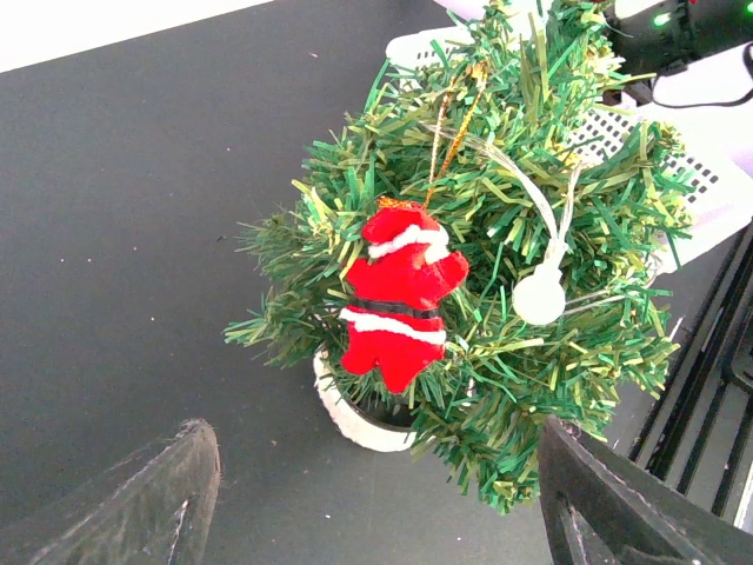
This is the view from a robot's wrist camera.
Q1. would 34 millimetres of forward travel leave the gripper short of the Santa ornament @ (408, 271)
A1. Yep.

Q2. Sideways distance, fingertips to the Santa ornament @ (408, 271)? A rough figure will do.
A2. 8 millimetres to the right.

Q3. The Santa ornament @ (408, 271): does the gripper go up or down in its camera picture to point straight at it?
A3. Up.

